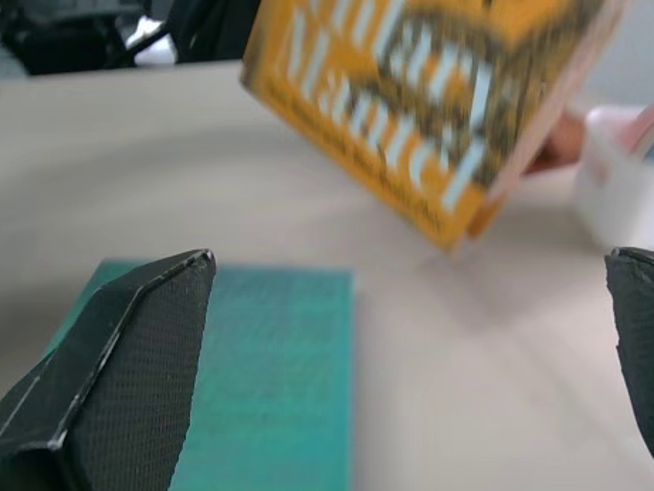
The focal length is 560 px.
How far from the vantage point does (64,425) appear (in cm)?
6.0

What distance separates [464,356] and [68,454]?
309 millimetres

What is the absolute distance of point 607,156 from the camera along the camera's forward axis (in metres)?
0.409

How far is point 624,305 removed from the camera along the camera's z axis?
0.093 metres

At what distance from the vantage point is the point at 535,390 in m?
0.323

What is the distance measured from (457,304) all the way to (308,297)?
0.114 metres

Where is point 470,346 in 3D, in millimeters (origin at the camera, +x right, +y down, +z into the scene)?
(90, 63, 350)

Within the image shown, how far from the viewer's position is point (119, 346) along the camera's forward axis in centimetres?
6.8

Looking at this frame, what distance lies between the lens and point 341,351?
0.292 m

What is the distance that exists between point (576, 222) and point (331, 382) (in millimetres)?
293

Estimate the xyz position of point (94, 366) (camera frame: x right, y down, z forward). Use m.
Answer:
(-0.026, 0.014, 0.065)

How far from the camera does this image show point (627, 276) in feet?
0.303

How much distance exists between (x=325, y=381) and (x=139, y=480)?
210 millimetres

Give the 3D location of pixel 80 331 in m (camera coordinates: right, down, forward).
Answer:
(-0.030, 0.011, 0.071)

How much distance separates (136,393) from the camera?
71 mm

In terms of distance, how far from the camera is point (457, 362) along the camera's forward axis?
34.0cm
